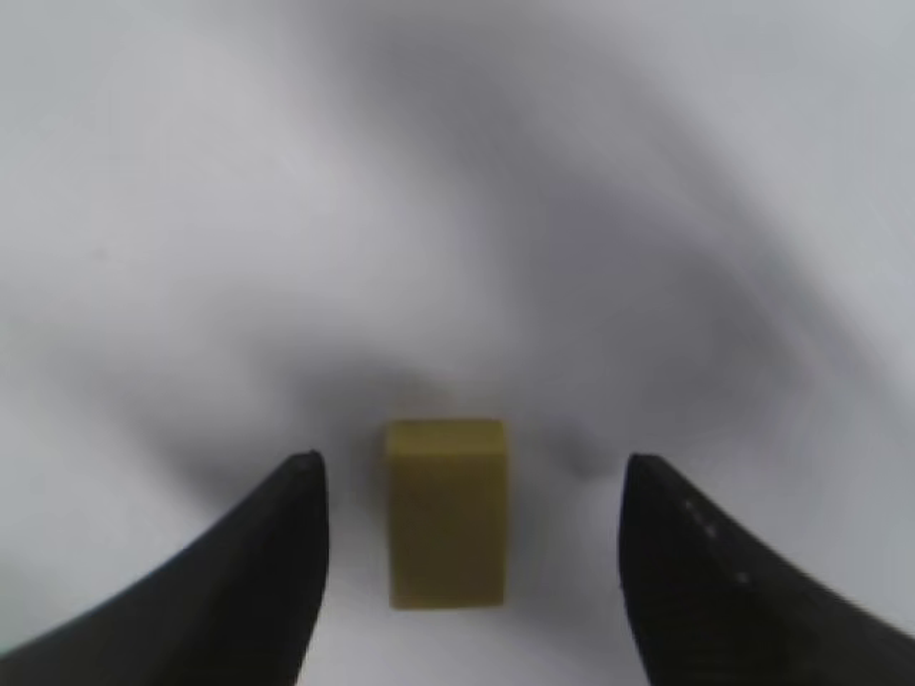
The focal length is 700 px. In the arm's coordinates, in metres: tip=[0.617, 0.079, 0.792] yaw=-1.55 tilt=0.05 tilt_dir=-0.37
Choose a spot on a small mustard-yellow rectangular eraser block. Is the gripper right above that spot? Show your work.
Small mustard-yellow rectangular eraser block: pixel (446, 533)
Going straight down, the gripper lands at: (470, 496)
Error right in the picture ≈ -0.004 m
Error up in the picture ≈ -0.007 m
Picture right, in the arm's axes = (cos(yaw), sin(yaw)) = (cos(-1.55), sin(-1.55)) = (0.021, -1.000)
Picture up, in the arm's axes = (-sin(yaw), cos(yaw)) = (1.000, 0.021)
Move = error right × picture right + error up × picture up = -0.004 × (0.021, -1.000) + (-0.007) × (1.000, 0.021) = (-0.007, 0.004) m
Target = tip + move = (0.617, 0.079) + (-0.007, 0.004) = (0.610, 0.083) m
Length of the move = √((-0.007)² + 0.004²) = 0.008 m
Lined up (within 0.02 m)? 0.008 < 0.02, so yes
